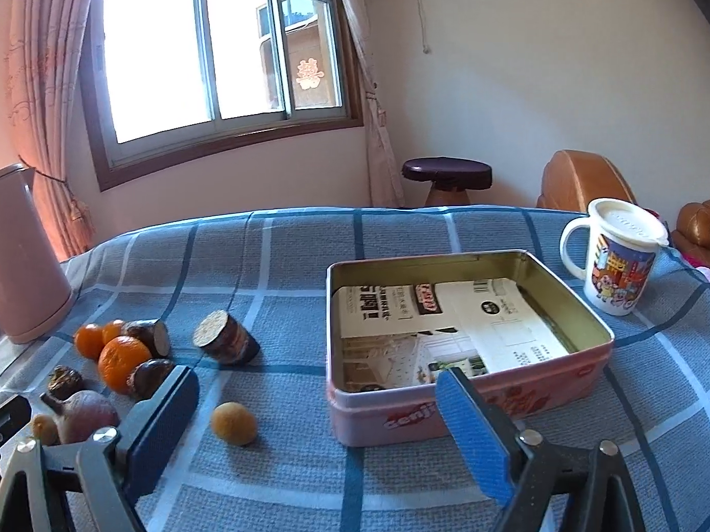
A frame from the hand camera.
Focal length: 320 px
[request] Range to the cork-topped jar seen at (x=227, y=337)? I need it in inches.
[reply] The cork-topped jar seen at (x=227, y=337) sits about 8.9 inches away.
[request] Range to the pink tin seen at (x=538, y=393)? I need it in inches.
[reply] The pink tin seen at (x=538, y=393) sits about 5.9 inches away.
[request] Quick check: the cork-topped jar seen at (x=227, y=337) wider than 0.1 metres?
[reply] no
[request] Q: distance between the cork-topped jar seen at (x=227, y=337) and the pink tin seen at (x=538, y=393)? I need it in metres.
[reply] Estimated: 0.219 metres.
